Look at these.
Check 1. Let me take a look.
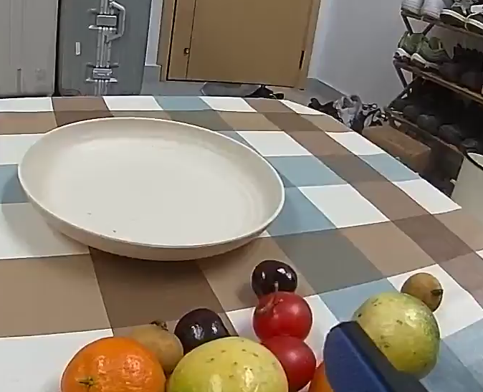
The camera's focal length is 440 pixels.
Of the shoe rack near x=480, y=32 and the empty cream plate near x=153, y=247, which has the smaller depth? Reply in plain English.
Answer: The empty cream plate.
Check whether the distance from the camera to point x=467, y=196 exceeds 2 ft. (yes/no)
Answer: Yes
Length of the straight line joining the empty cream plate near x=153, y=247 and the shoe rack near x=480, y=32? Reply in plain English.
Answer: Somewhere around 5.7 ft.
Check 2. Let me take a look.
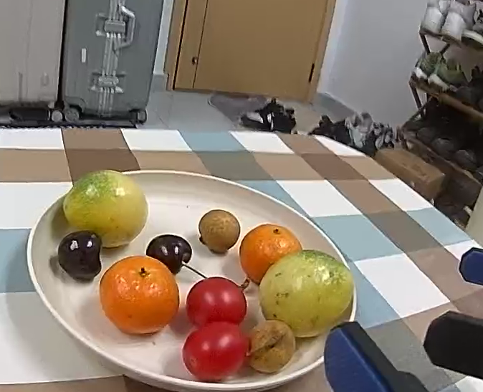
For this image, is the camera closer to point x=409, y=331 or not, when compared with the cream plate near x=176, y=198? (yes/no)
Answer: Yes
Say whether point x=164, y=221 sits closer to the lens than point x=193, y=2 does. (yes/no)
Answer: Yes
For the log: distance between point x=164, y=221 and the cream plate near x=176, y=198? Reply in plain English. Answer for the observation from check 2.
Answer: That's roughly 0.1 ft.
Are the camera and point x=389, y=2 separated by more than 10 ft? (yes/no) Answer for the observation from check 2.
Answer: No
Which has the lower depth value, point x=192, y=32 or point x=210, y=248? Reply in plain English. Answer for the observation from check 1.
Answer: Point x=210, y=248, it seems.
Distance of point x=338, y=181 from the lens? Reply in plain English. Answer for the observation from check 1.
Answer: Maybe 1.7 ft.
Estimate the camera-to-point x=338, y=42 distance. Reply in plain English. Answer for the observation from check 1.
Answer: Its depth is about 9.0 ft.
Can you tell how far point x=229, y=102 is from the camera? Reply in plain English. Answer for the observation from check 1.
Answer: It's roughly 2.3 ft from the lens.
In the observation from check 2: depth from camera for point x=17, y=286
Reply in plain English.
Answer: Approximately 0.9 ft.
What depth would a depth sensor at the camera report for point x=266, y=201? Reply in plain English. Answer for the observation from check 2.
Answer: The depth is 1.3 ft.
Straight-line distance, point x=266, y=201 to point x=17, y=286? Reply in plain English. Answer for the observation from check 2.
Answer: Close to 0.7 ft.
